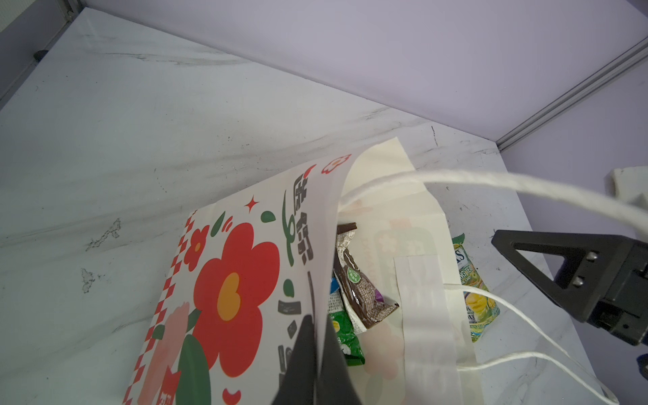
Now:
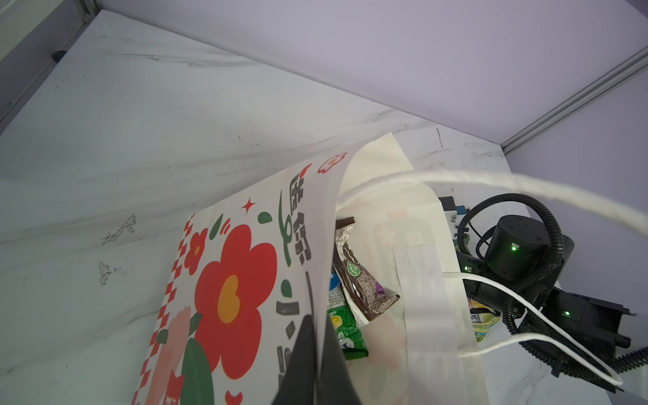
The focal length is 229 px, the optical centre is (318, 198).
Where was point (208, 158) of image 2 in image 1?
[196, 159]
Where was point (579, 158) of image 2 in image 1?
[574, 155]
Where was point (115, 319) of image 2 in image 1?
[99, 328]
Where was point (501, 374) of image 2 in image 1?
[496, 373]
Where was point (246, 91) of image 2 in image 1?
[236, 90]
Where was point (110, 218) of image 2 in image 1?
[94, 223]
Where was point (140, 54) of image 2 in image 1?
[125, 53]
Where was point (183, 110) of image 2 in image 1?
[170, 110]
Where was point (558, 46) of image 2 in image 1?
[552, 42]
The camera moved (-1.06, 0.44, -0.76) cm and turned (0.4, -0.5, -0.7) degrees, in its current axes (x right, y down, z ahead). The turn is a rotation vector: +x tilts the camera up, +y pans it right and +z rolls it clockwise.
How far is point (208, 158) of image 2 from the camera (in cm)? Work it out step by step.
Same point in image 1: (196, 159)
Lens distortion: small
With the camera's turn undone = (196, 159) rotated by (-0.4, 0.5, 0.7) degrees = (199, 159)
Shift in x = 199 - 208 = -9 px, too small to triangulate
Estimated depth ≈ 39.7 cm
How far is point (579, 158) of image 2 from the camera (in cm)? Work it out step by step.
Same point in image 1: (574, 155)
Lens distortion: small
With the camera's turn undone = (574, 155) rotated by (-0.4, 0.5, 0.7) degrees = (579, 159)
Shift in y = 159 - 158 = 1 px, too small to triangulate
Estimated depth ≈ 61.8 cm
